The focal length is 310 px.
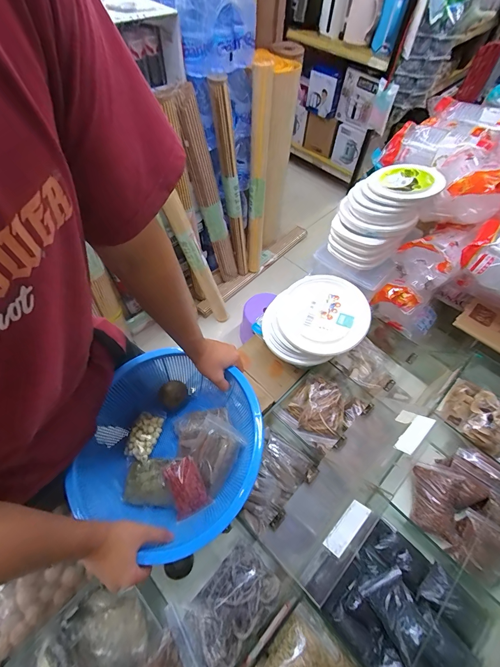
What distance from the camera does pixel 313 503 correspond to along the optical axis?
64.5 centimetres

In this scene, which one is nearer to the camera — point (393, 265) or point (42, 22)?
point (42, 22)

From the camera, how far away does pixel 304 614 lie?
477 millimetres

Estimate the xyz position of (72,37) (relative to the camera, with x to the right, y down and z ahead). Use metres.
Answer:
(-0.111, -0.185, 0.192)

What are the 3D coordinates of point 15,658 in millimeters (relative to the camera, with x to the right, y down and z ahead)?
(-379, 525, 494)

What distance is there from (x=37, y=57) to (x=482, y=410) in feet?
2.685

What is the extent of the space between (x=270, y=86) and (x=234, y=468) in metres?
1.325

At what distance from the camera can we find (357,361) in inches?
33.63

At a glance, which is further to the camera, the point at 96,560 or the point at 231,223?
the point at 231,223

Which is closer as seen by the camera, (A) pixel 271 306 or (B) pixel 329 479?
(B) pixel 329 479

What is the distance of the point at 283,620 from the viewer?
48.0cm

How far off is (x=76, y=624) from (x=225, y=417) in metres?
0.422

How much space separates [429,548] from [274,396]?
17.31 inches

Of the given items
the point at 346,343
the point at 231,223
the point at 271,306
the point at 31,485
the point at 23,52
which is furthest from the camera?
the point at 231,223

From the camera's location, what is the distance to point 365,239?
69.9 cm

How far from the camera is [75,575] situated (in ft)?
1.816

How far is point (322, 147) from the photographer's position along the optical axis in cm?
207.3

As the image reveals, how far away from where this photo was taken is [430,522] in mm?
560

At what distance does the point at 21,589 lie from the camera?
0.533 metres

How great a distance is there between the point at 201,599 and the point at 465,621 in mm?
428

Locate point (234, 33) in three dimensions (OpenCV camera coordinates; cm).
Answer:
(-5.3, -100.1, 102.3)

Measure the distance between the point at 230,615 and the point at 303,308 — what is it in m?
0.599

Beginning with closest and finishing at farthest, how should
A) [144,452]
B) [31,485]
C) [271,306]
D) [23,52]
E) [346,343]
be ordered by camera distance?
[23,52] → [31,485] → [144,452] → [346,343] → [271,306]
